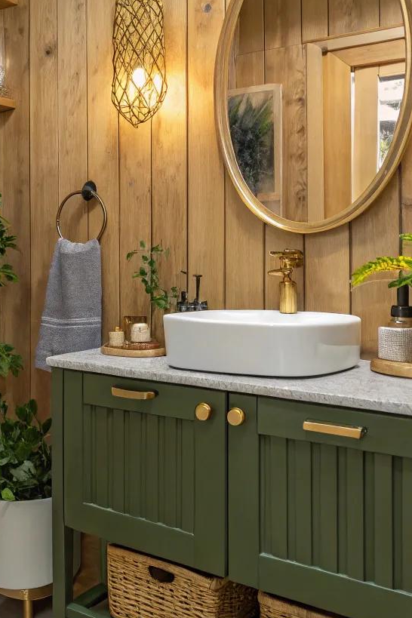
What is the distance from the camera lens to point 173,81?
2.09m

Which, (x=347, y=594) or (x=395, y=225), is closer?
(x=347, y=594)

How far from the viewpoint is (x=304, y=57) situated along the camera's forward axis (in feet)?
5.99

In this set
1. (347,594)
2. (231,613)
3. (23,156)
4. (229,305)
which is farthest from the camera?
(23,156)

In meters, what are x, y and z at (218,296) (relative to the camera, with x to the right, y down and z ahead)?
(0.03, -0.04, 2.04)

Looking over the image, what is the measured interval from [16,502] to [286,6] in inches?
63.5

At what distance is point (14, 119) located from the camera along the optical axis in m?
2.48

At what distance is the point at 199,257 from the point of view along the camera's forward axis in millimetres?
2069

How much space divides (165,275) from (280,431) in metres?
0.84

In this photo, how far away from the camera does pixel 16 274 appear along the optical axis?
2491mm

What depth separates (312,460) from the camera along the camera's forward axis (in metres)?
1.42

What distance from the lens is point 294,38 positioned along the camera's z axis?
1.84 meters

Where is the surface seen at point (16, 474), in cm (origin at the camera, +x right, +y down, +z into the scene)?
(-58, 50, 204)

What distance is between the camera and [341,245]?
183 centimetres

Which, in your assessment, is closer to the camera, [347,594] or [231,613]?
[347,594]

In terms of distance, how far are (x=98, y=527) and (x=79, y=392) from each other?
0.35 m

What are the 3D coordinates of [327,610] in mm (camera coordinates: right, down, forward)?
(246, 615, 1437)

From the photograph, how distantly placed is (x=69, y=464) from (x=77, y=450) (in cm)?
5

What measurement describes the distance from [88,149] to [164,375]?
1057 millimetres

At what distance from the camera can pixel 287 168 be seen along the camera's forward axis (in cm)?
187

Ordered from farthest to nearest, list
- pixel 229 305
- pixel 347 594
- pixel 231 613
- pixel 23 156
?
pixel 23 156 → pixel 229 305 → pixel 231 613 → pixel 347 594

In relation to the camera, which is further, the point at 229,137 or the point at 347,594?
the point at 229,137

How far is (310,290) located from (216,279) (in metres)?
0.30
